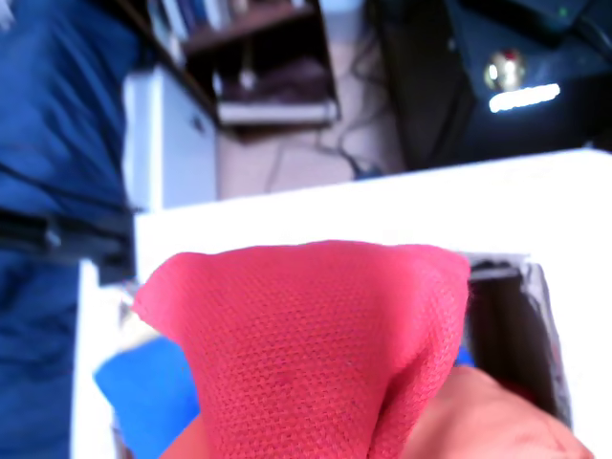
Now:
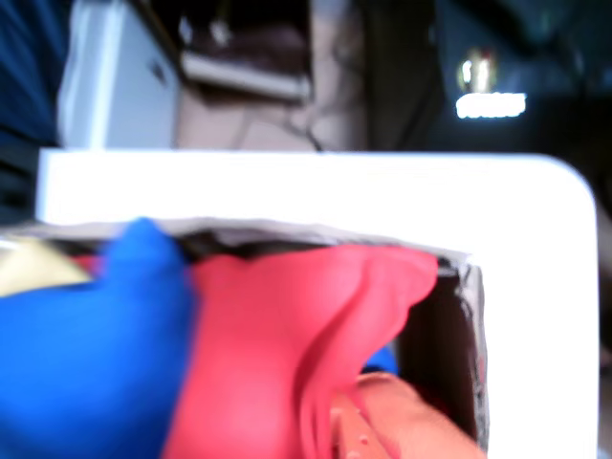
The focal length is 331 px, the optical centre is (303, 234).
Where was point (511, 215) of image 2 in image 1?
[562, 205]
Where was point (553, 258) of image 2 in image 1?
[611, 240]
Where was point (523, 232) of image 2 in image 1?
[577, 220]
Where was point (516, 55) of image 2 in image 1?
[538, 45]
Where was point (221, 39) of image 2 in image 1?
[249, 85]
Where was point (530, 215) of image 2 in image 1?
[581, 202]
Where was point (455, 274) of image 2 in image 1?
[518, 274]
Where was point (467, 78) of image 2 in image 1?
[494, 76]
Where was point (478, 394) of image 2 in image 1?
[557, 378]
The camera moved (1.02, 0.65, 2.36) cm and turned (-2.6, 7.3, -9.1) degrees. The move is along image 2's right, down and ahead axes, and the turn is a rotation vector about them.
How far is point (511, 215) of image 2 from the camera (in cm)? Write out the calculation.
Match in image 1: (562, 205)
Lens distortion: small
With the camera's turn undone = (562, 205) rotated by (2.6, -7.3, 9.1) degrees = (503, 228)
Shift in y = 228 − 215 = 13 px
Pixels from centre = 228 − 234 = -6 px
Depth = (focal length × move down − pixels from centre × move ahead) ÷ shift = (331 × 0.65 − (-6) × 2.36) ÷ 13 = (215.15 − (-14.16)) ÷ 13 = 229.31 ÷ 13 = 17.6 cm
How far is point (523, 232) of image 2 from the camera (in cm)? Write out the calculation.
Match in image 1: (577, 220)
Lens distortion: small
With the camera's turn undone = (577, 220) rotated by (2.6, -7.3, 9.1) degrees = (513, 243)
Shift in y = 243 − 232 = 11 px
Pixels from centre = 243 − 234 = 9 px
Depth = (focal length × move down − pixels from centre × move ahead) ÷ shift = (331 × 0.65 − 9 × 2.36) ÷ 11 = (215.15 − 21.24) ÷ 11 = 193.91 ÷ 11 = 17.6 cm
